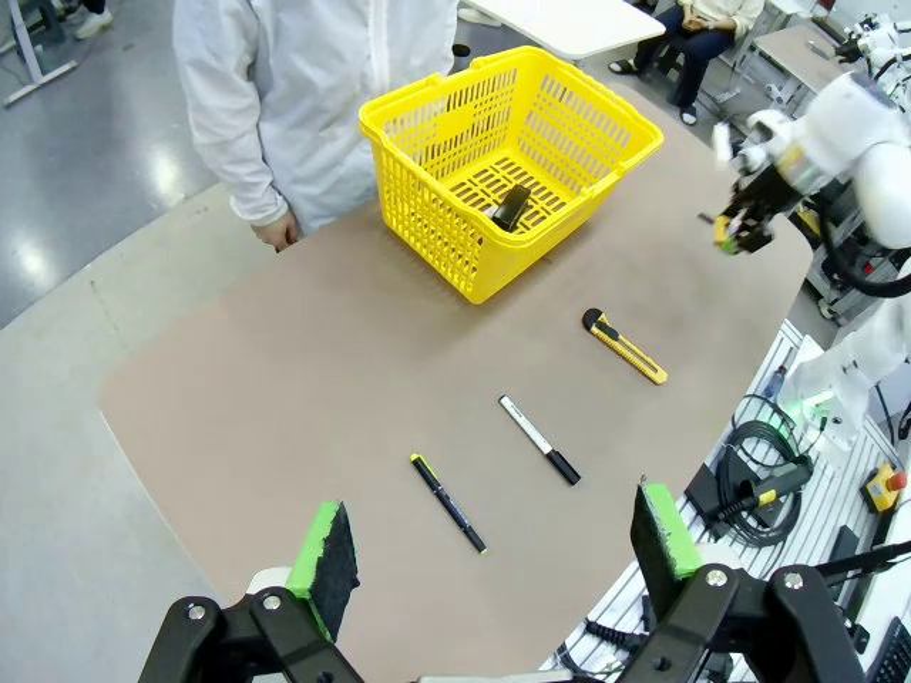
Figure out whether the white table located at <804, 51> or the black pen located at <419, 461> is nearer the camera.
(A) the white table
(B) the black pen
B

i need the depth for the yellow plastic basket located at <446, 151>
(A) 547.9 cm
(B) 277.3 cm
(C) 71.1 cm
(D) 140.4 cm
C

